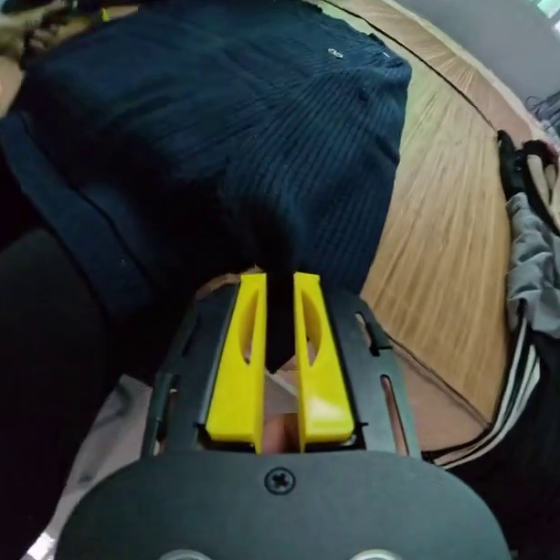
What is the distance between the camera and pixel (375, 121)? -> 9.9 inches
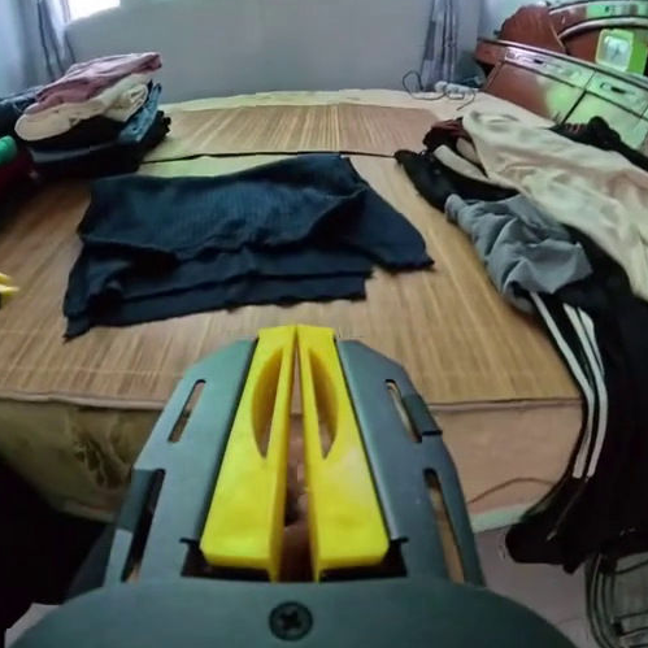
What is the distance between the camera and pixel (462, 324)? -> 14.7 inches
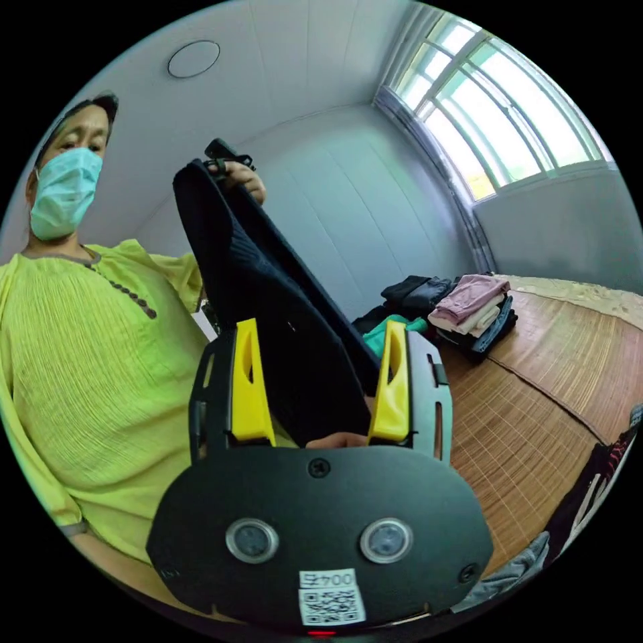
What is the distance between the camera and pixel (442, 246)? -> 67.6 inches
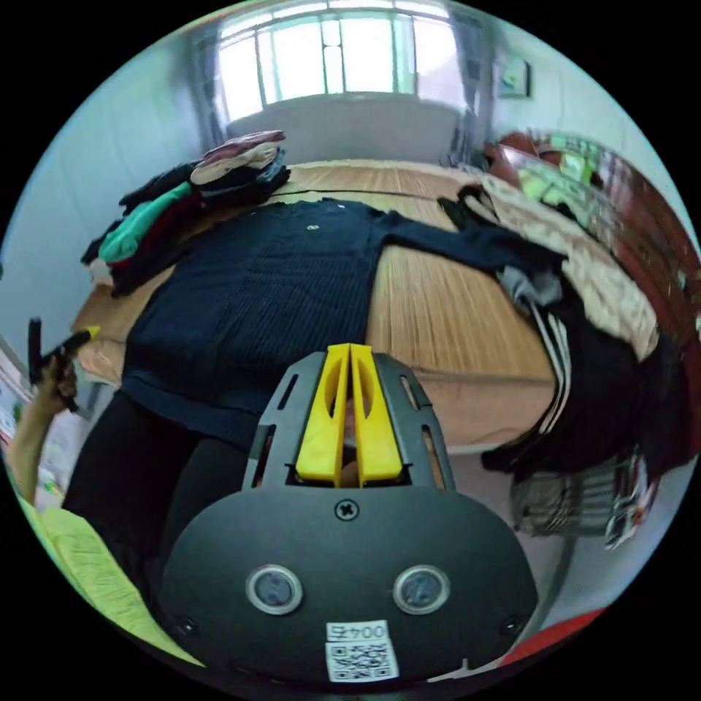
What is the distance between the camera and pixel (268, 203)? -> 21.4 inches
